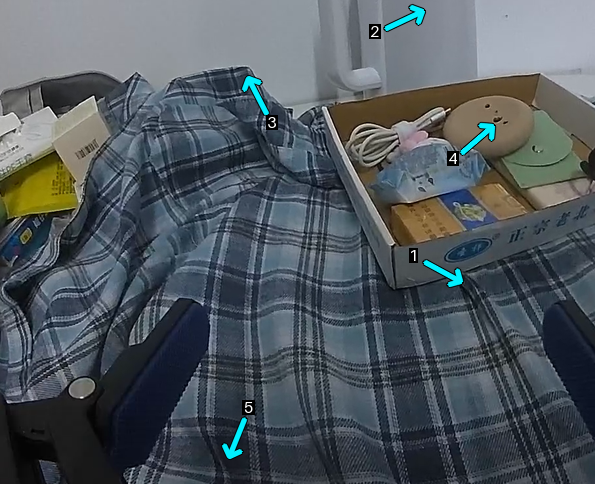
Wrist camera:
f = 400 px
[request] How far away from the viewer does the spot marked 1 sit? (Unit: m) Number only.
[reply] 0.231
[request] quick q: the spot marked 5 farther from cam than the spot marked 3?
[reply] No
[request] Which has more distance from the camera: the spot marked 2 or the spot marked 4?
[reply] spot marked 2
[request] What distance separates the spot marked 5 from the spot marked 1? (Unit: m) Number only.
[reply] 0.165
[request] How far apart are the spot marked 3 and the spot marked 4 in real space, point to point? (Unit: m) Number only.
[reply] 0.258
